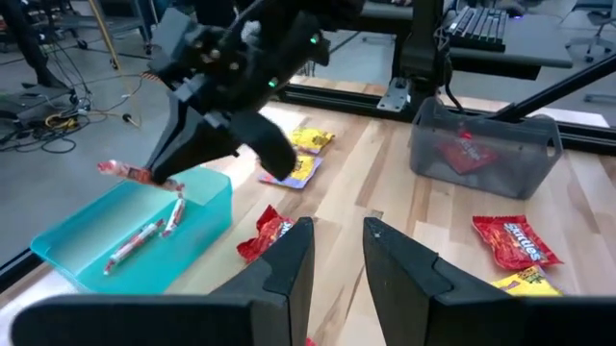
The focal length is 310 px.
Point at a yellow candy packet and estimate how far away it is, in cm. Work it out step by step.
Position in the image: (309, 138)
Edge pixels: (290, 134), (326, 144)
Size in pixels = sqrt((326 - 290)^2 + (144 - 134)^2) = 37 px
Actual size: about 7.2 cm
Depth = focal length * actual size / size in pixels = 310 * 7.2 / 37 = 60.3 cm
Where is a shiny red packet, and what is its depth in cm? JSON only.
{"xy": [469, 155], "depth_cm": 44.3}
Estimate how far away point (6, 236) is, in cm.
160.2
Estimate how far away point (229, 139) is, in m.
0.276
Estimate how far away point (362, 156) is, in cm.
54.6
